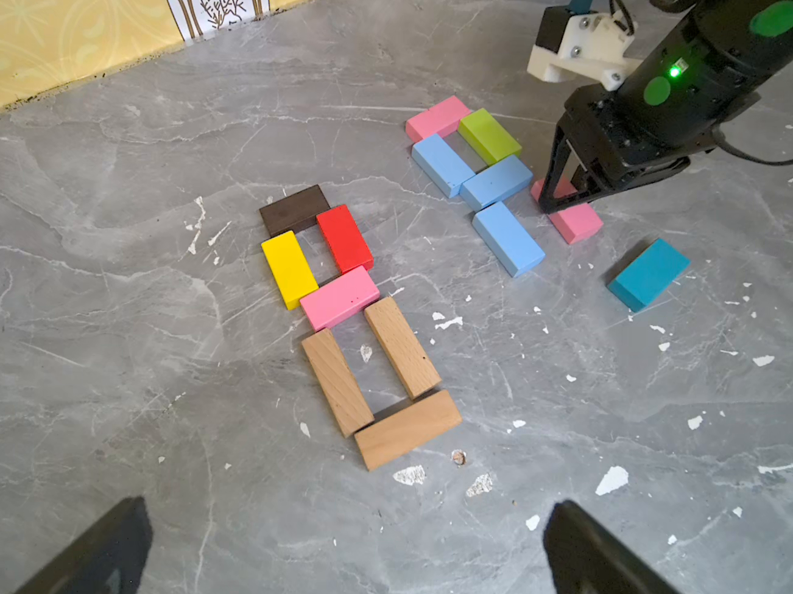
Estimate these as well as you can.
Prompt: For a straight-on approach to the green block at (480, 128), what lateral and vertical repositioning does the gripper need first? In centimeters, please. A rough figure will do. Write numbers in words.
Response: fourteen centimetres right and four centimetres up

Prompt: Does the yellow block at (281, 248) lie left or right of the jaws?
Response: left

Prompt: If the gripper moves 10 centimetres in the direction it points, is it still short of the bright pink block at (577, 222), or not?
Response: yes

Prompt: Looking down the gripper's axis, how far ahead of the tips is the green block at (480, 128)? In centimeters, please. A rough figure will do. Write numbers in words.
Response: thirty-six centimetres

Prompt: Does the bright pink block at (577, 222) appear on the left or right relative to the tool tip?
Response: right

Prompt: how far is the red block at (342, 235) in front of gripper along the direction its pointing
In centimeters, please. A rough figure will do. Write numbers in words.
Response: twenty-seven centimetres

